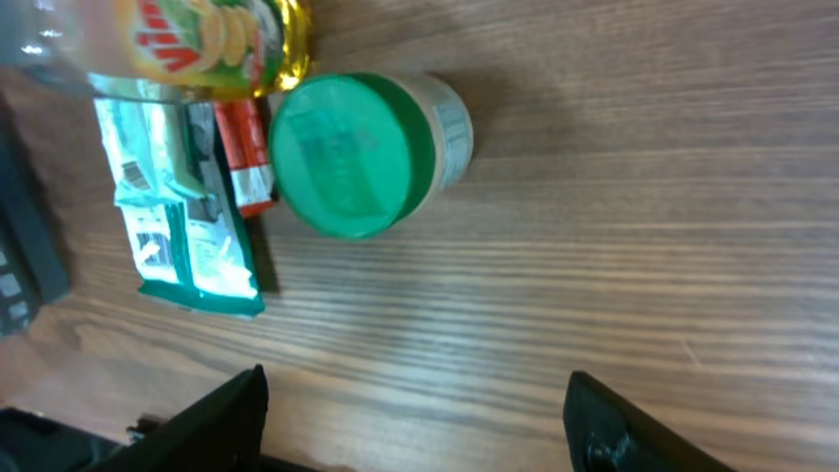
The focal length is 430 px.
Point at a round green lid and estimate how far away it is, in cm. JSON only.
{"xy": [350, 142], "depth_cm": 16.3}
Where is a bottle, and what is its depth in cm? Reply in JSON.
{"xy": [176, 51], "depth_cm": 17.7}
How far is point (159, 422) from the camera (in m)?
0.49
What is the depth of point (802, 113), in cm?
16.9
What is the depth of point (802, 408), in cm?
20.5
